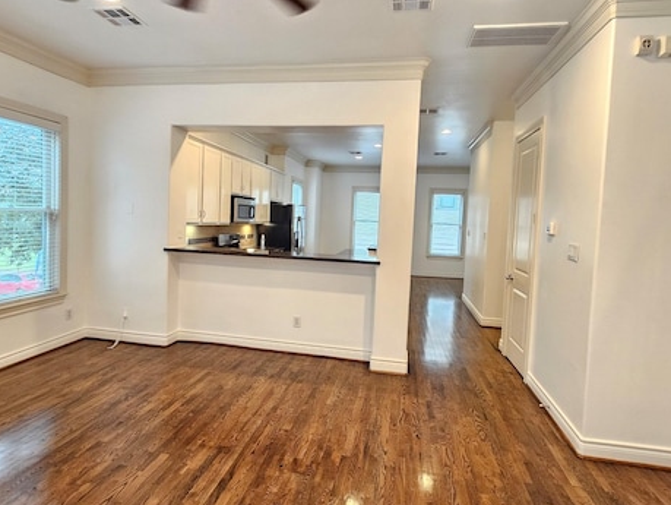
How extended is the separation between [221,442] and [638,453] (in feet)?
8.19

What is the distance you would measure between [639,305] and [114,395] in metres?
3.59

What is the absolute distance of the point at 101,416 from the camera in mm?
2637

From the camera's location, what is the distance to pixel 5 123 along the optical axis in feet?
10.3

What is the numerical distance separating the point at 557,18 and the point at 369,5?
4.16 ft

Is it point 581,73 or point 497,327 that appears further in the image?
point 497,327

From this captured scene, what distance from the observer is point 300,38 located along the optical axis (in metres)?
2.85

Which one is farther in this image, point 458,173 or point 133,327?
point 458,173

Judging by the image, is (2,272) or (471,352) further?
(471,352)

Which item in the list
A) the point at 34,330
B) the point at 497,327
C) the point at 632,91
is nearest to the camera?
the point at 632,91

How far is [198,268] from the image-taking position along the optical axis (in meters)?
4.04

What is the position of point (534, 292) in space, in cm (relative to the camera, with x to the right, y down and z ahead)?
(171, 33, 329)

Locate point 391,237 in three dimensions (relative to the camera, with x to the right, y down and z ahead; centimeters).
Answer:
(50, -14, 339)

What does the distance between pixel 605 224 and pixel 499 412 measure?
5.06 ft

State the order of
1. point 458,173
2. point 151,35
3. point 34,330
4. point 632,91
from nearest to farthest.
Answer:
point 632,91, point 151,35, point 34,330, point 458,173

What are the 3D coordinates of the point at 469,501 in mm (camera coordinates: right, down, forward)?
(679, 1244, 1986)

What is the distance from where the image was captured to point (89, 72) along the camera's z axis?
148 inches

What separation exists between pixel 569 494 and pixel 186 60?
422 cm

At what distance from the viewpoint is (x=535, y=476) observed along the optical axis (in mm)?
2193

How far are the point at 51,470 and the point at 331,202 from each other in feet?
27.5

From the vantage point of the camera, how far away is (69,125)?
366 centimetres

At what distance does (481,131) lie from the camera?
559cm

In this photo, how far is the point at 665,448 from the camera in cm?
230
